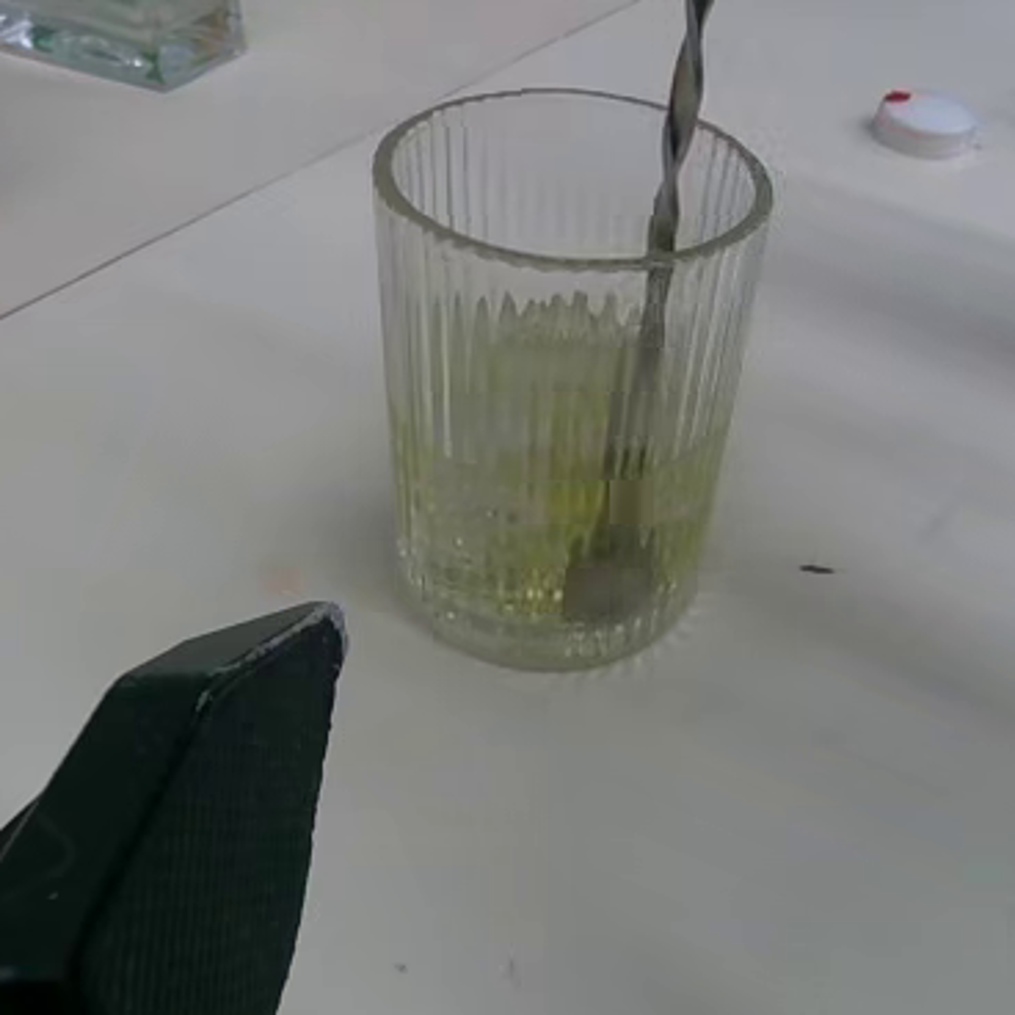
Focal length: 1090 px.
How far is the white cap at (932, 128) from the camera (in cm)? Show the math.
Physical size ≈ 3.8 cm
Edge pixels: (875, 113), (971, 138)
Size in the image = √((971 - 875)² + (138 - 113)²) = 99 px
Distance = focal length · physical size / size in the image = 1090 · 3.8 / 99 = 41.8 cm
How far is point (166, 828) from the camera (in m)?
0.065
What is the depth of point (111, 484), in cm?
25.5
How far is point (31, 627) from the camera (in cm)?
22.2
